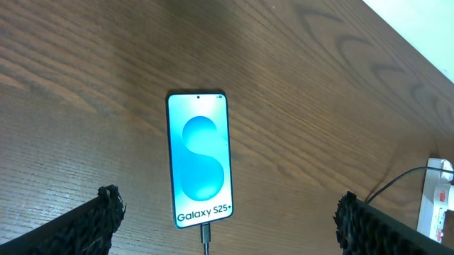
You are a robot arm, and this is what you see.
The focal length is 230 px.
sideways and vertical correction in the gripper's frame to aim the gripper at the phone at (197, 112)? left 3.7 cm / down 3.2 cm
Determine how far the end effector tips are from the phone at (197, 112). 18.9 cm
